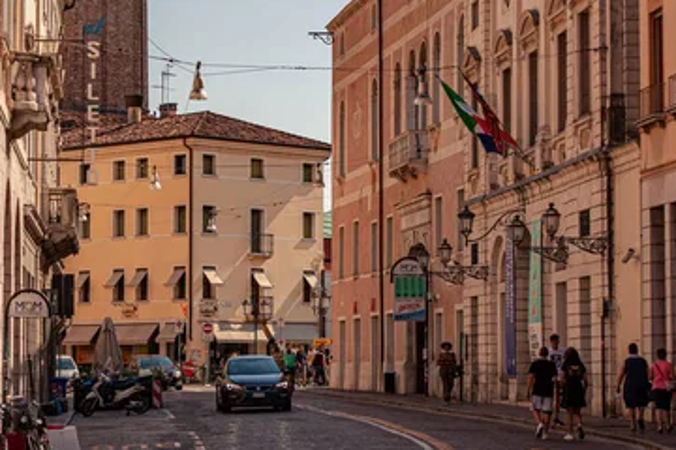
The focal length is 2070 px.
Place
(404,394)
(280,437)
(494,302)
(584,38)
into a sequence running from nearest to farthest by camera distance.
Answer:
(280,437), (584,38), (494,302), (404,394)

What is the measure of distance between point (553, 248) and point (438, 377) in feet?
52.0

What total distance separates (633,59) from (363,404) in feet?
57.6

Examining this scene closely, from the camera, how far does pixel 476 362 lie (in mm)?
58962

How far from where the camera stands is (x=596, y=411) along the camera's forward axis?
47.1 m

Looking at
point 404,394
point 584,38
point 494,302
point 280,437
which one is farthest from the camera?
point 404,394

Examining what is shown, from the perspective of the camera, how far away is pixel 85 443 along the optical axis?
37.7m

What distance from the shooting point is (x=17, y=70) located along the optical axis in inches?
1480

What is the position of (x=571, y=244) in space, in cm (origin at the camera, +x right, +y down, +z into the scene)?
(538, 45, 4792)

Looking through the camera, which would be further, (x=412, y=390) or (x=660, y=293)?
(x=412, y=390)

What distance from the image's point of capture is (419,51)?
68.5 metres

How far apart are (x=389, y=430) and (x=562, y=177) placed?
11826mm

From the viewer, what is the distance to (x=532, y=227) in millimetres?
52846

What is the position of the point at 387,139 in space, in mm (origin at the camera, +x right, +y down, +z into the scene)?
(1735, -2982, 72409)

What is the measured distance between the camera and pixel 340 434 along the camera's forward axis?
38053 millimetres

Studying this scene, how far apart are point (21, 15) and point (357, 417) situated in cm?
1187

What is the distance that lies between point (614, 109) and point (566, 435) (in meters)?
11.1

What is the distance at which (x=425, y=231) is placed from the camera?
66.6 meters

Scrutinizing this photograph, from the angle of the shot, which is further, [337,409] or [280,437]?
[337,409]

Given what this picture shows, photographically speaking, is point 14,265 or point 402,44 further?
point 402,44

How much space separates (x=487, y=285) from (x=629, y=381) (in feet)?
62.9

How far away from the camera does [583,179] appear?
4742cm

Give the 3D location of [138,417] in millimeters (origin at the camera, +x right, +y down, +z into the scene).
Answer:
(-5016, 4830, 51881)
